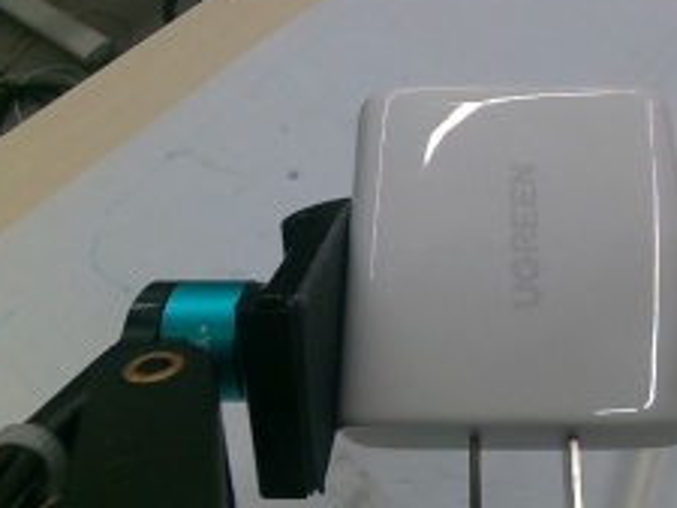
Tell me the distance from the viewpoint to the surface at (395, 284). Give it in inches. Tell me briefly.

Close to 3.7 in.

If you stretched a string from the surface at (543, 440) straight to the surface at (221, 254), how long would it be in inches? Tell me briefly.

Approximately 9.5 in.

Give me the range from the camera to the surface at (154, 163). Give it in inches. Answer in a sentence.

The camera is 14.1 in from the surface at (154, 163).

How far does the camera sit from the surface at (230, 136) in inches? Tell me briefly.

Around 14.0 in.

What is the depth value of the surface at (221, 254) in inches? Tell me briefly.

12.4 in, roughly.

